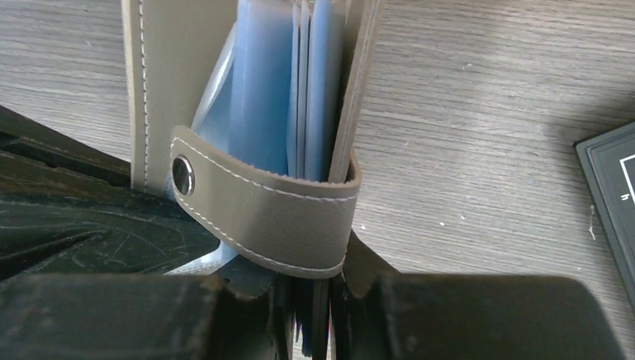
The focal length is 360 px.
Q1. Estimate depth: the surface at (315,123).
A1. 8.8cm.

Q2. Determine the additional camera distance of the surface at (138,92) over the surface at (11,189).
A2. 2.1cm.

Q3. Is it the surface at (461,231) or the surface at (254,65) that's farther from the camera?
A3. The surface at (461,231).

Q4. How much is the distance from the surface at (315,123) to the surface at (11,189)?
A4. 6.8cm.

